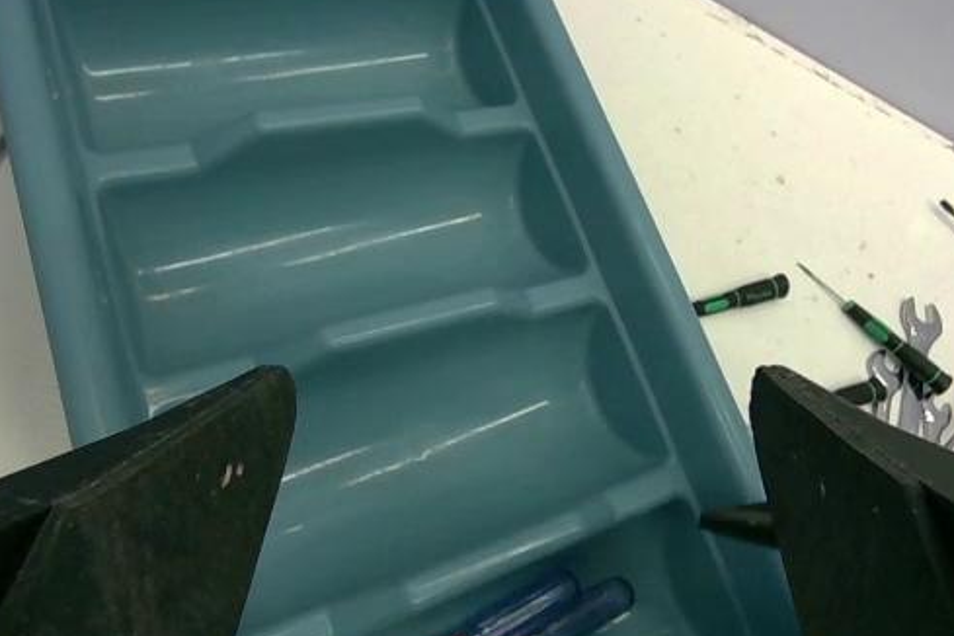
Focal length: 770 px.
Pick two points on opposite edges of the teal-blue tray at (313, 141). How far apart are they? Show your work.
Actual size ≈ 28.8 cm
Opposite edges: (62, 396), (663, 251)
Size in the image = √((663 − 62)² + (396 − 251)²) = 618 px
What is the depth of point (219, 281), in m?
0.408
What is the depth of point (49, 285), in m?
0.290
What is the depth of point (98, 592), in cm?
8.7
